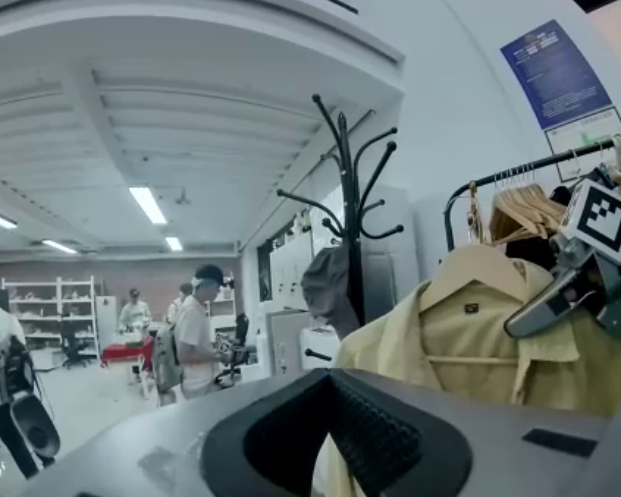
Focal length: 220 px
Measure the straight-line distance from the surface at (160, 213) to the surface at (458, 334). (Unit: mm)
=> 3152 mm
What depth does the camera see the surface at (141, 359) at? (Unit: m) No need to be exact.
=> 2.49 m
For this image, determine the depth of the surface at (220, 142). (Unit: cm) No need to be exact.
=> 197 cm
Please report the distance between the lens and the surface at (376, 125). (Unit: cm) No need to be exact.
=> 141 cm
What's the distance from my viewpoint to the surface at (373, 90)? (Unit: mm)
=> 1172 mm
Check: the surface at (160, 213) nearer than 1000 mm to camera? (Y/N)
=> N
